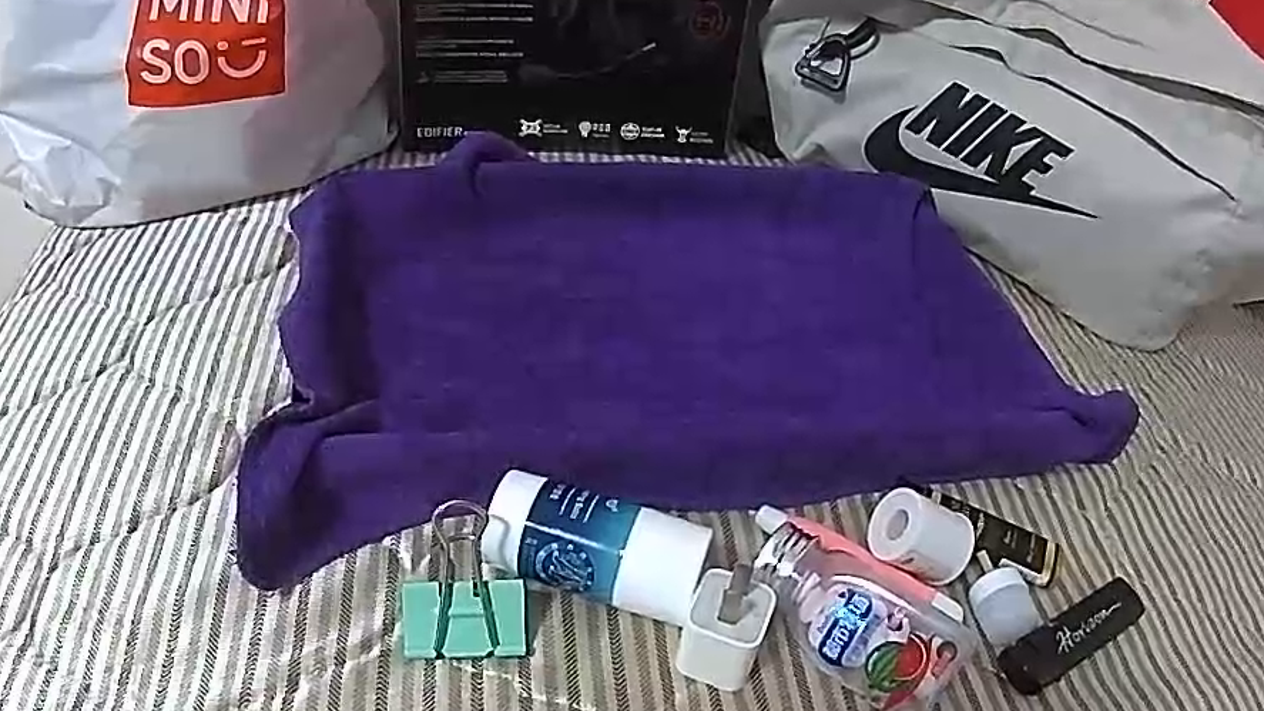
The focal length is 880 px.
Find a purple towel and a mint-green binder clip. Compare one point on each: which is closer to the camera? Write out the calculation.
Purple towel: at (656, 334), depth ~ 41.1 cm
Mint-green binder clip: at (466, 616), depth ~ 29.4 cm
Compare the depths: 29.4 < 41.1
Closer to the camera: mint-green binder clip
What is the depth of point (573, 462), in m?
0.322
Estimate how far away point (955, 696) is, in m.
0.289
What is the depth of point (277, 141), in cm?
45.5
